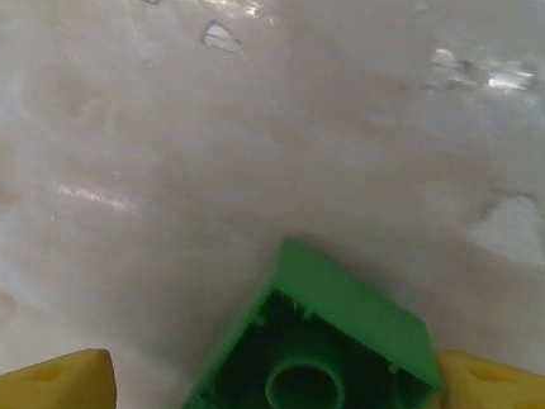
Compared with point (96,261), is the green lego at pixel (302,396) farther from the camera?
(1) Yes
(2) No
2
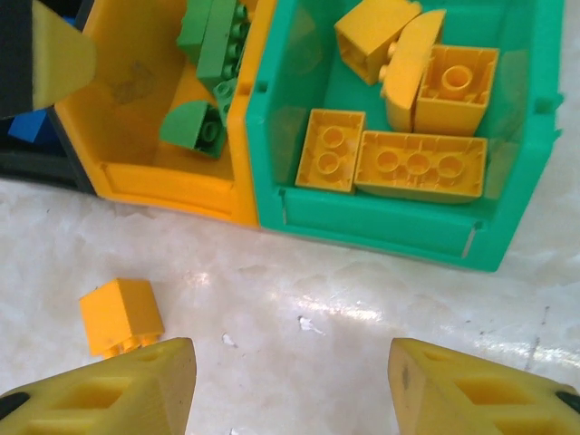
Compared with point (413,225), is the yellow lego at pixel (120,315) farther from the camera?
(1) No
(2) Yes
2
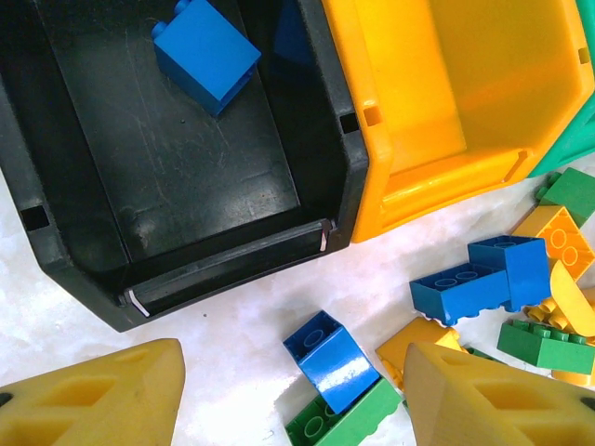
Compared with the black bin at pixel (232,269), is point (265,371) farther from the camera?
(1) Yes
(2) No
1
